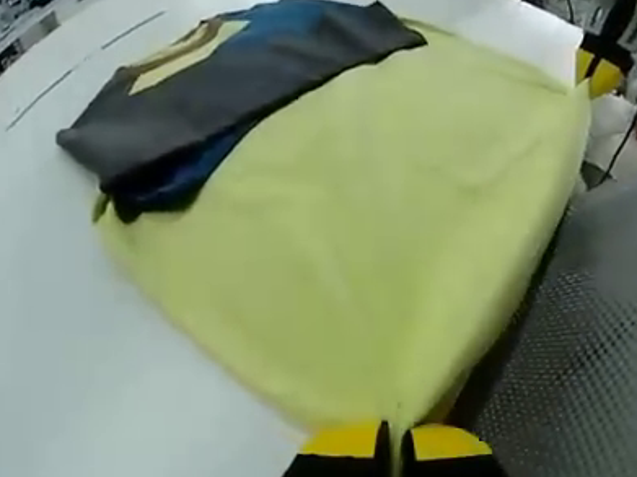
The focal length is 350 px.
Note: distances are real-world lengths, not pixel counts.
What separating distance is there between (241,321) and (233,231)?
0.049 metres

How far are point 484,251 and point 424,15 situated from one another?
353 millimetres

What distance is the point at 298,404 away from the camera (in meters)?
0.131

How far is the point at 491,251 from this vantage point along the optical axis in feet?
0.480

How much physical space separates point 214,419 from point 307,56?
0.275 metres

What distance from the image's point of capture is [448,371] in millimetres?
116

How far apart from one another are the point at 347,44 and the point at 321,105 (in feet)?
0.340

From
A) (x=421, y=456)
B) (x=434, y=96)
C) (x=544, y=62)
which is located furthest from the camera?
(x=544, y=62)

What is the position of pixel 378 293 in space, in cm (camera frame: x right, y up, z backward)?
(2.7, -2.5, -15.4)

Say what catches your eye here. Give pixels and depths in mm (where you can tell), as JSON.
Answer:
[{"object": "yellow cloth", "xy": [357, 236], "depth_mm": 172}, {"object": "white table", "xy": [35, 383]}, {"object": "dark garment", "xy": [237, 82], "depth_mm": 251}]

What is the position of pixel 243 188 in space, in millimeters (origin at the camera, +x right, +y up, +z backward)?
(-43, 29, -193)

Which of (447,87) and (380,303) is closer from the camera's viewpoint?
(380,303)

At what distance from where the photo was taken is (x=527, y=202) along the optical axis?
0.521 ft

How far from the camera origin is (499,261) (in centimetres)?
13.9

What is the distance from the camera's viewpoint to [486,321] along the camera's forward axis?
123mm

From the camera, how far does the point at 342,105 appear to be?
232 mm

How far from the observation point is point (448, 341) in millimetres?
125

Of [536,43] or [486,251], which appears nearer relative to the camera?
[486,251]
